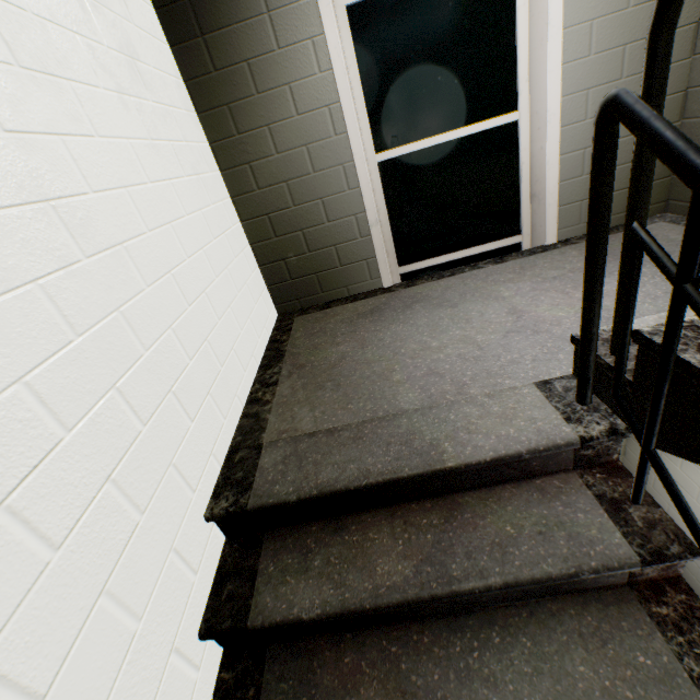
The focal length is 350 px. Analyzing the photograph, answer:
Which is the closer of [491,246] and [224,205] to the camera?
[224,205]

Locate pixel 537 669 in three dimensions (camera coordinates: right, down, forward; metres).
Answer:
(0.52, 0.89, 0.97)

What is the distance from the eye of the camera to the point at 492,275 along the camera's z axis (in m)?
2.43

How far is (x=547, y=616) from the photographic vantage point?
41.9 inches

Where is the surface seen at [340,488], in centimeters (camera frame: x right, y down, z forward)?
(-3, 49, 124)

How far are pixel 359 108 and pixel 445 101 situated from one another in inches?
23.0

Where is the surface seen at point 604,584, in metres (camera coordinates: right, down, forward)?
(0.79, 0.72, 1.08)

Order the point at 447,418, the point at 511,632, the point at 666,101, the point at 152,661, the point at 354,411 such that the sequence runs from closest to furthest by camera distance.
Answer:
1. the point at 152,661
2. the point at 511,632
3. the point at 447,418
4. the point at 354,411
5. the point at 666,101

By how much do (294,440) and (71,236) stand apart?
3.43 ft

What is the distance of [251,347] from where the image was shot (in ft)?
7.04

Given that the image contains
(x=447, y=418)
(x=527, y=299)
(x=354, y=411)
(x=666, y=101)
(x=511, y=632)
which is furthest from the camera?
(x=666, y=101)

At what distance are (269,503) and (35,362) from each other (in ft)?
2.70

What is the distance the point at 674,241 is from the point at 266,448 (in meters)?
2.67

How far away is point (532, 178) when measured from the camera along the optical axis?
255 centimetres

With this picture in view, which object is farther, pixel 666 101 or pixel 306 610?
pixel 666 101

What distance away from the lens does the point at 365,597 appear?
1079mm

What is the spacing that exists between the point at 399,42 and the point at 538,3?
31.6 inches

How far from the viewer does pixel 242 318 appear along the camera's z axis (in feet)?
6.95

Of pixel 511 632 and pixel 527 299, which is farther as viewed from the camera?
pixel 527 299

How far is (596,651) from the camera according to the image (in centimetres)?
97

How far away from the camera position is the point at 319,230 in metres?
2.56

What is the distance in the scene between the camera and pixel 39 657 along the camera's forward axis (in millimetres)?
689

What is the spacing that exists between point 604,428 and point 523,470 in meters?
0.30
